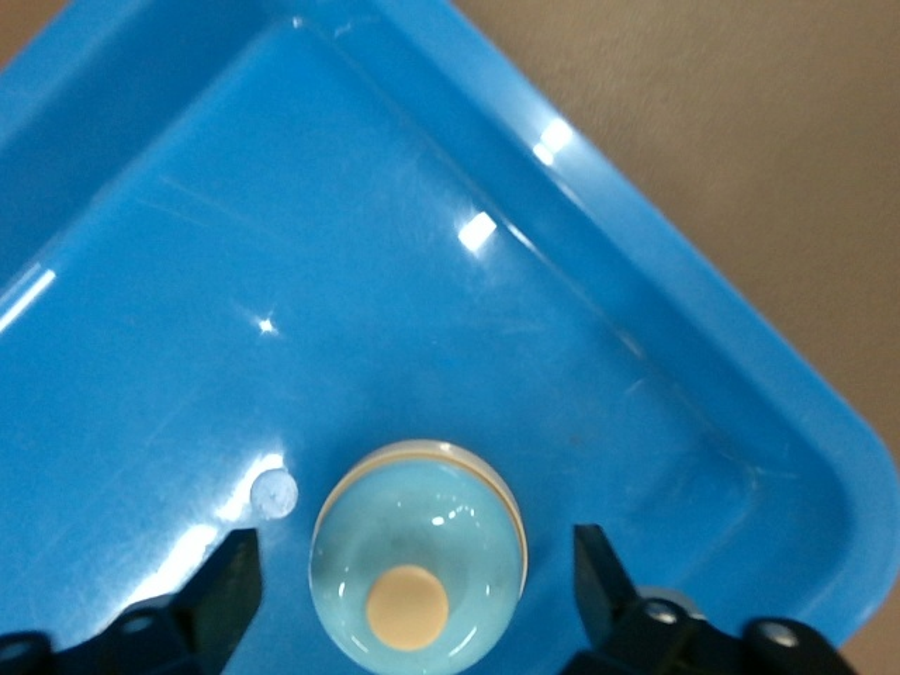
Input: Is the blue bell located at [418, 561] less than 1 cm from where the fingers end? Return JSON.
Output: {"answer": false}
